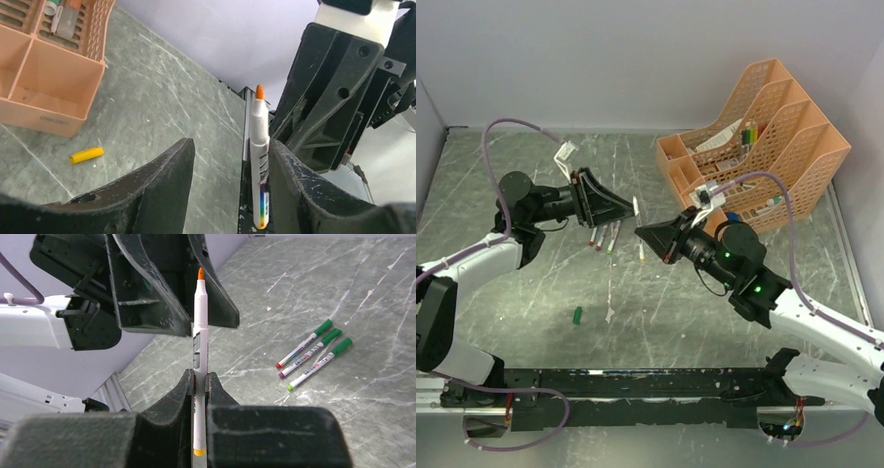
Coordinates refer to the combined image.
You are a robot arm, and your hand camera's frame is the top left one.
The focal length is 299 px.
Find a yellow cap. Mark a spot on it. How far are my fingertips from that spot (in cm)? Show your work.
Where the fingertips would meet: pixel (231, 144), depth ≈ 14.9 cm
Yellow cap: pixel (86, 154), depth ≈ 38.7 cm
Ahead = object depth − fingertip depth = 38.7 − 14.9 = 23.8 cm
Right of the fingertips ≈ -19.8 cm
Down from the fingertips ≈ 4.1 cm
Distance = √(ahead² + right² + down²) = √(23.8² + (-19.8)² + 4.1²) = 31.2 cm
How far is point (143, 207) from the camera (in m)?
0.07
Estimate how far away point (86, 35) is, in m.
0.52
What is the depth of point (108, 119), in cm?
45.7
